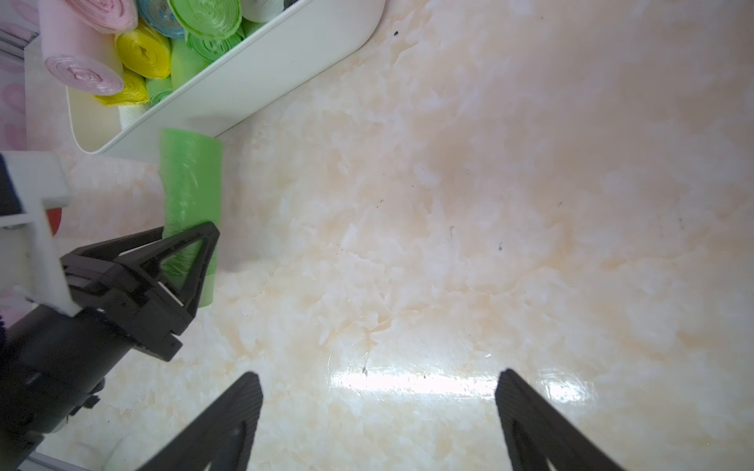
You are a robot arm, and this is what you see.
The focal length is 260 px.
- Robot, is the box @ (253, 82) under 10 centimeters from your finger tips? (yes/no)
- no
